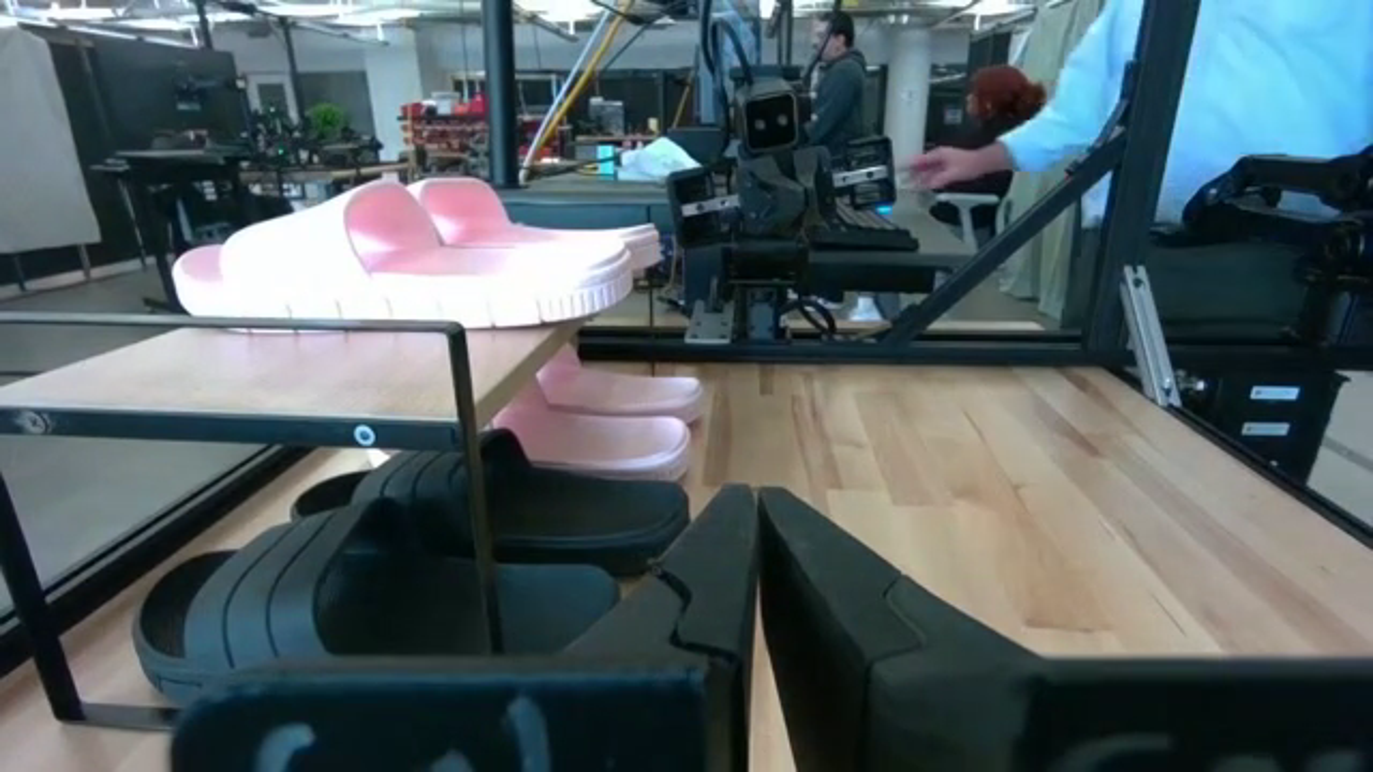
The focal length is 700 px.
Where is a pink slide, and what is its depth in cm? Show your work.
Location: (350, 258)
Opposite edges: (225, 244), (630, 263)
Size in pixels = √((630 - 225)² + (263 - 244)²) = 405 px
Actual size ≈ 21.3 cm
Distance from the camera = focal length × actual size / size in pixels = 700 × 21.3 / 405 = 36.8 cm
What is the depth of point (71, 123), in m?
2.98
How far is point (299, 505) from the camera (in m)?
0.40
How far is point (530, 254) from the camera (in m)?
0.41
